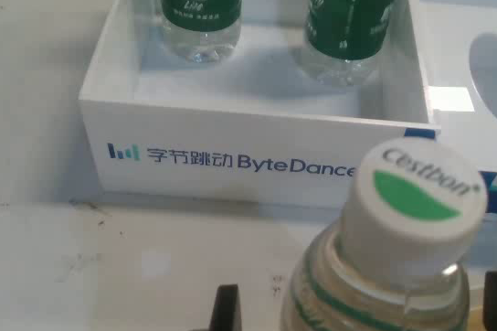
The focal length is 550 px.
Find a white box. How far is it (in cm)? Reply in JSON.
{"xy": [261, 101], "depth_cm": 41.7}
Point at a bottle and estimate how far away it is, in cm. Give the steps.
Pixel: (375, 311)
Edge pixels: (306, 252), (466, 278)
Apparent size = √((466 − 306)² + (278 − 252)²) = 162 px
True size ≈ 4.9 cm
Depth = focal length × true size / apparent size = 550 × 4.9 / 162 = 16.6 cm
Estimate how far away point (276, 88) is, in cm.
42.6
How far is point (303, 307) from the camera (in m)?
0.18
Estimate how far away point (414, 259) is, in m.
0.14
